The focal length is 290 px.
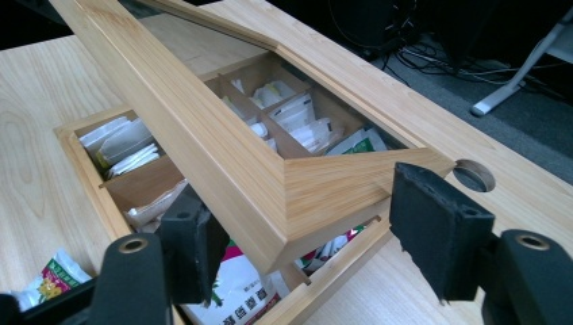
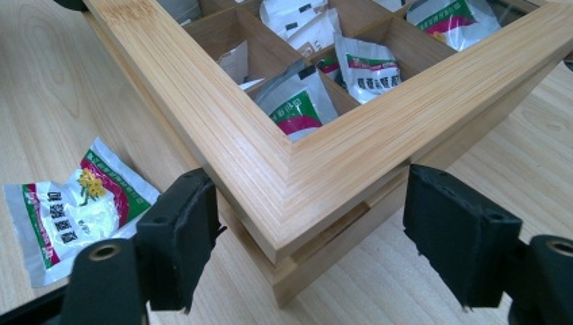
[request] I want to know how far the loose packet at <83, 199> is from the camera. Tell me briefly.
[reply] Close to 0.2 m.
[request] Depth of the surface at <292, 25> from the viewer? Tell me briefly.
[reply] The surface at <292, 25> sits about 0.2 m away.
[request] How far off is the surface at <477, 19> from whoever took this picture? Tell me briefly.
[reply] The depth is 0.2 m.
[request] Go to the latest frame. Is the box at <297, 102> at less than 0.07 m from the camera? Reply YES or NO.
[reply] NO
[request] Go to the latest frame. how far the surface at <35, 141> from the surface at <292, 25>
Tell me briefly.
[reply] That's roughly 0.2 m.
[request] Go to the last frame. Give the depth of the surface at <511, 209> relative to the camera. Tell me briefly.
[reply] Estimated at 0.2 m.
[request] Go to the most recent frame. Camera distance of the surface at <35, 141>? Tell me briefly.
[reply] It's about 0.2 m away.
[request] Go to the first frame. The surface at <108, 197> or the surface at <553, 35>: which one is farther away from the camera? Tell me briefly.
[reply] The surface at <553, 35>.
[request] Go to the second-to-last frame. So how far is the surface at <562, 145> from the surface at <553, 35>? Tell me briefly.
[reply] Around 0.5 m, point to point.
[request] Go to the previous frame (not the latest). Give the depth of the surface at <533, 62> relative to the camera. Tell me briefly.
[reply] 1.5 m, roughly.
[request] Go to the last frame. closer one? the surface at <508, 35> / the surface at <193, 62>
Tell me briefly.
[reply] The surface at <193, 62> is closest.
